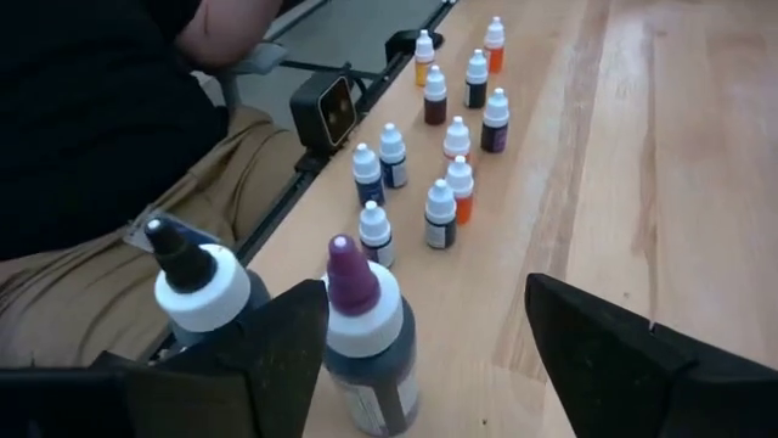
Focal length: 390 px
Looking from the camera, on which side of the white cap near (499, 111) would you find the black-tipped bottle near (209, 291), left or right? Left.
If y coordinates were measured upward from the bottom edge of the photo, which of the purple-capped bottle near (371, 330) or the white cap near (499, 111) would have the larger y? The white cap.
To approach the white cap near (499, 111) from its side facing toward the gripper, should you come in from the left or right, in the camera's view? Left.
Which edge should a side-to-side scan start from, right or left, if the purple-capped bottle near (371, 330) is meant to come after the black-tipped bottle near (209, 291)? Left.
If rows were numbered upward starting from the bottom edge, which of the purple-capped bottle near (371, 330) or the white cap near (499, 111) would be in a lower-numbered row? The purple-capped bottle.
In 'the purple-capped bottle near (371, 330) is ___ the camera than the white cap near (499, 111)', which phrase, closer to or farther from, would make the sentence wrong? Farther from.
